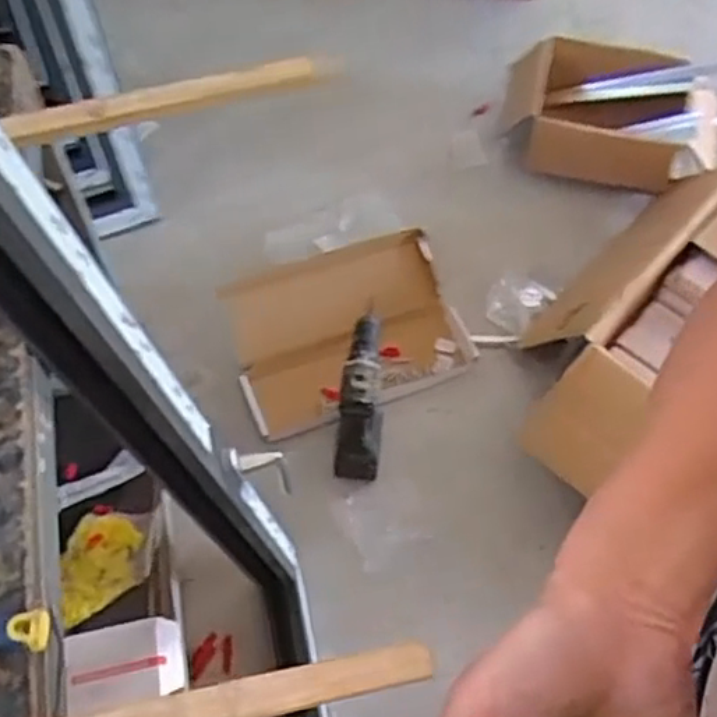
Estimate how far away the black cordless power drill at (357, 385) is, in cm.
142.0
